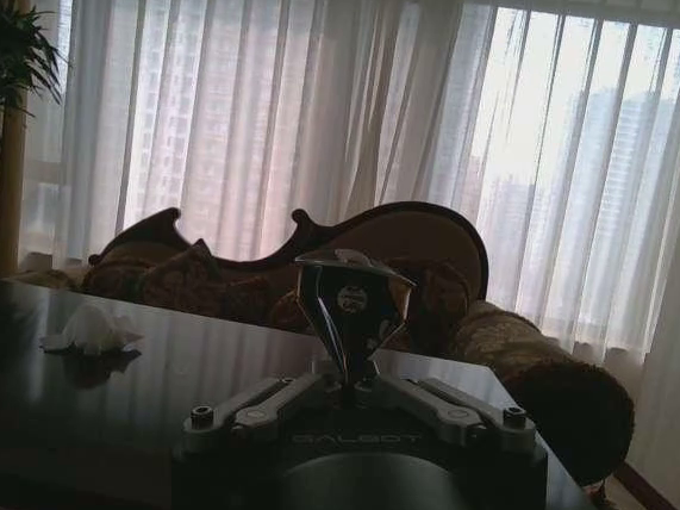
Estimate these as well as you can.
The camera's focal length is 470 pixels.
What distance separates point x=598, y=191 from the camera? Tell me briefly. I'd say 2.46 meters.
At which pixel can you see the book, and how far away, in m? This photo doesn't show any book.
